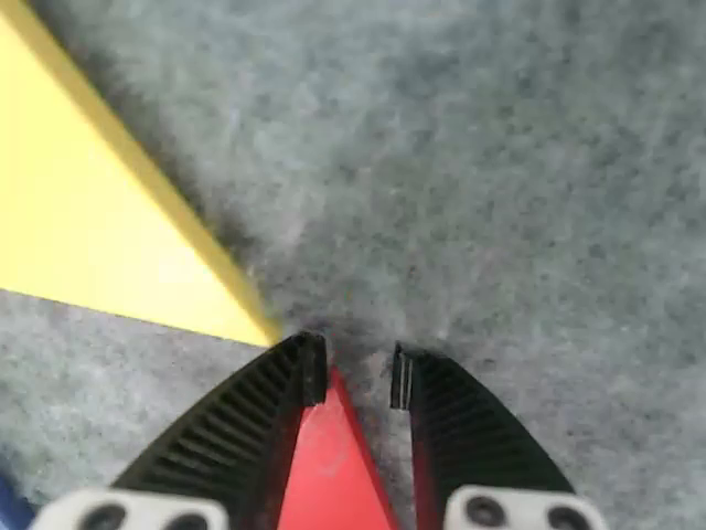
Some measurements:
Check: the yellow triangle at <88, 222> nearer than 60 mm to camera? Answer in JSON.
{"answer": false}

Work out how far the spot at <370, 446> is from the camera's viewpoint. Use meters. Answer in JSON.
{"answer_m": 0.135}

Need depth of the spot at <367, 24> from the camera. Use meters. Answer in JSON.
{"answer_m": 0.090}

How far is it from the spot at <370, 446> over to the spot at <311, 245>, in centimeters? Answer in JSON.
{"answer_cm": 6.1}

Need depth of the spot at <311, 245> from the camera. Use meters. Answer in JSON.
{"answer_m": 0.108}

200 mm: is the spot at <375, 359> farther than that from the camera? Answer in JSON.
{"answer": false}

